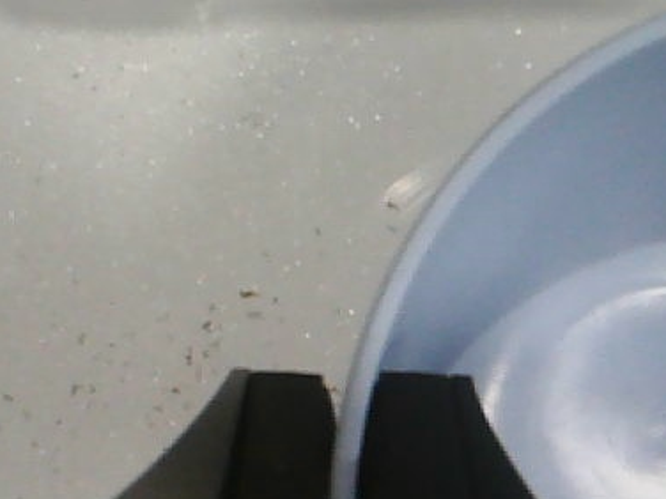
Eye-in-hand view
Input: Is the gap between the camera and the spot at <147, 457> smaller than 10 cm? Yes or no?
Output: No
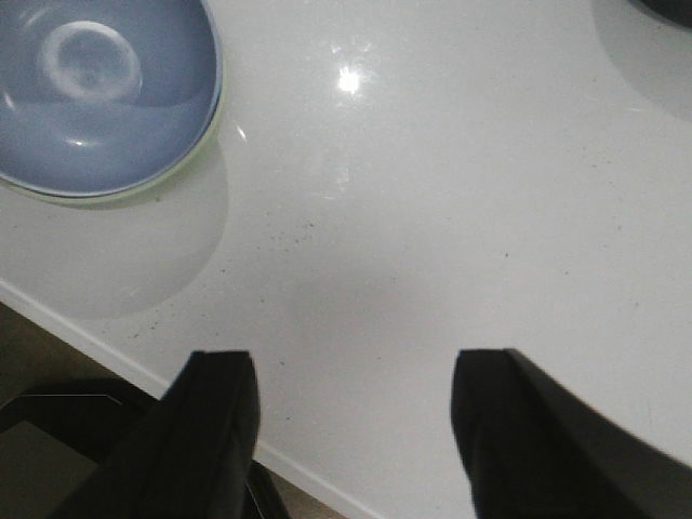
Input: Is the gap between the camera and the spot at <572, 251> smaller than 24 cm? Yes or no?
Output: No
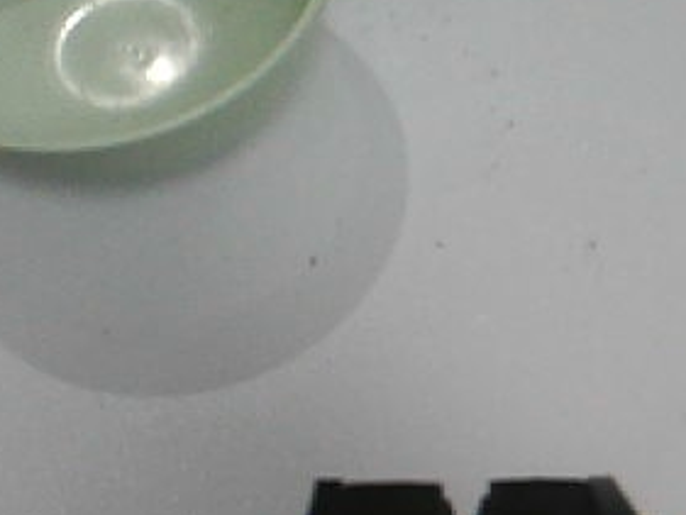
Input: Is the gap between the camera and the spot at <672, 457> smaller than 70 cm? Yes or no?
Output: Yes
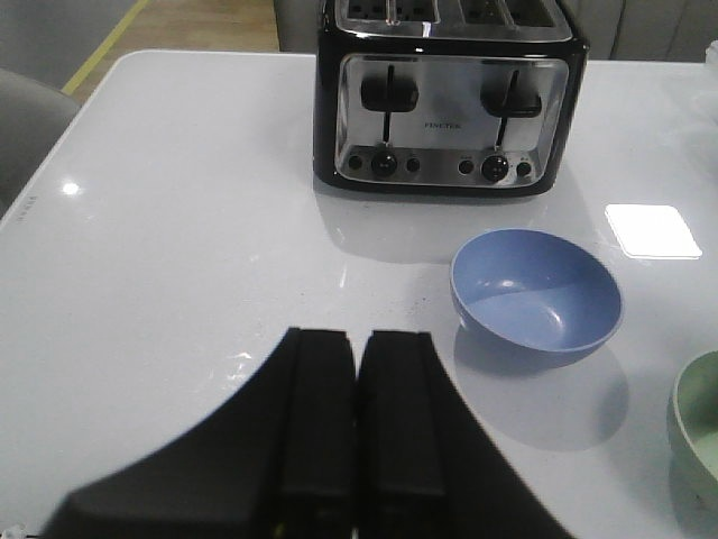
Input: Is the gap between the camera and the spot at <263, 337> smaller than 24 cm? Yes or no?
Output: No
